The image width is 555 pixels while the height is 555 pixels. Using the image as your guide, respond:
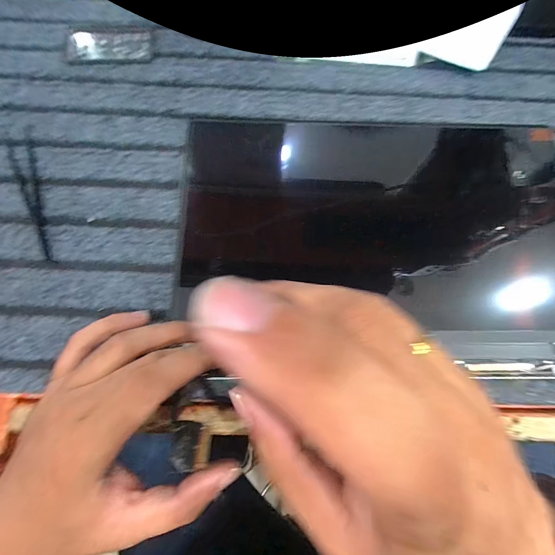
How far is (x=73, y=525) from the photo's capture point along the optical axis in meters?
0.14

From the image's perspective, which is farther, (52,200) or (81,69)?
(81,69)

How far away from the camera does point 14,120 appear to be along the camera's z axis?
0.812 ft

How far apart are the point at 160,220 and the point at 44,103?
0.508 ft

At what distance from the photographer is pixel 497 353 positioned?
8.68 inches

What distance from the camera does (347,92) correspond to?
273 mm

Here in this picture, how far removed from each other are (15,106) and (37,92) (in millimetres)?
22

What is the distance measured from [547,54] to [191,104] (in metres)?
0.36

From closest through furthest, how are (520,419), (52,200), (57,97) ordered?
1. (520,419)
2. (52,200)
3. (57,97)

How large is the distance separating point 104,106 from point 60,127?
0.133 feet

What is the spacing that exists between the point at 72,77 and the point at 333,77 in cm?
23.6

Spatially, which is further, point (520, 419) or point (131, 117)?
point (131, 117)

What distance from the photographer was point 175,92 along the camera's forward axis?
0.27 meters

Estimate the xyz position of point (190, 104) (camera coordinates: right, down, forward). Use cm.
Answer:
(-7.8, -15.5, 26.2)

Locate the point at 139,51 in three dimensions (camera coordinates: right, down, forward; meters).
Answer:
(-0.130, -0.213, 0.275)

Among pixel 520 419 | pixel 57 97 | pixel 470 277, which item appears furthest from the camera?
pixel 470 277

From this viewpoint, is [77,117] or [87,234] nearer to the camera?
[87,234]

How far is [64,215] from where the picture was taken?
0.23 meters

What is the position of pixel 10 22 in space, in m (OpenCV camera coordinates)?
(-0.257, -0.245, 0.282)

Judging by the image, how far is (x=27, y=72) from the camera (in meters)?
0.26

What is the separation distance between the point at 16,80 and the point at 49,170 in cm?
10.7

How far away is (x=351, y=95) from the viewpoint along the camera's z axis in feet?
0.89

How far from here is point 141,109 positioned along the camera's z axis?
0.850ft
